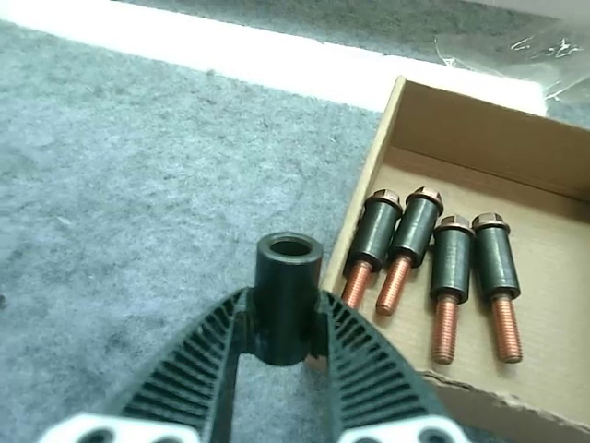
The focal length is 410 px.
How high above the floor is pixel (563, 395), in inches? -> 0.0 inches
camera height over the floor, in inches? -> 7.4 inches
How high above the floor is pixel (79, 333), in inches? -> 0.0 inches
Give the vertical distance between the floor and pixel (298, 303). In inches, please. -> 3.1 inches
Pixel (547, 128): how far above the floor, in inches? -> 1.7 inches
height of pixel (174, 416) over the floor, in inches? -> 4.0 inches
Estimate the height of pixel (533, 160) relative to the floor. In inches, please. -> 0.8 inches
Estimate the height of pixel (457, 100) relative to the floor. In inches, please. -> 1.8 inches
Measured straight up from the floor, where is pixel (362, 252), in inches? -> 0.7 inches
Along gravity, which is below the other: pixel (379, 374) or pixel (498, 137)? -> Pixel (498, 137)
